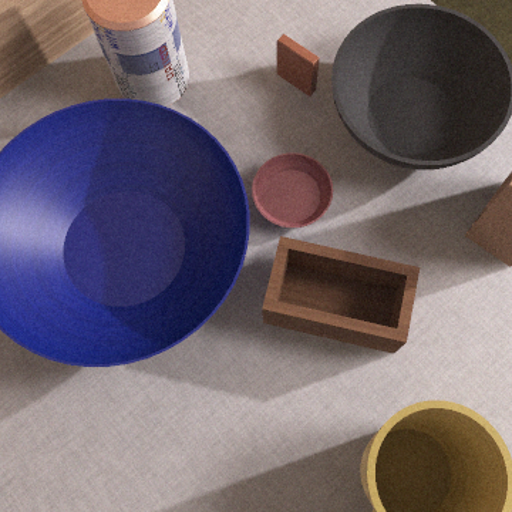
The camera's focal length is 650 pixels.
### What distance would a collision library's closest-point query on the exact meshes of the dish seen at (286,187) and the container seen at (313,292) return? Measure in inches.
0.8

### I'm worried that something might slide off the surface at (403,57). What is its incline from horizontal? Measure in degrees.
49

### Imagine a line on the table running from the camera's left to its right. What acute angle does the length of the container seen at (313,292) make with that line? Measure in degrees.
14

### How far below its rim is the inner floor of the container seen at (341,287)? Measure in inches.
1.8

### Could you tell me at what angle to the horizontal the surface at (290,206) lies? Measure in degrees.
0

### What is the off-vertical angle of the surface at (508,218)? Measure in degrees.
0

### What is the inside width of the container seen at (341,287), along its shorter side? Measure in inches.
1.6

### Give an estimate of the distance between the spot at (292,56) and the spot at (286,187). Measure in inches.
4.4

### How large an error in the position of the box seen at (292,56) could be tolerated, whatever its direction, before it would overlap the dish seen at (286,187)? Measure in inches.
2.6

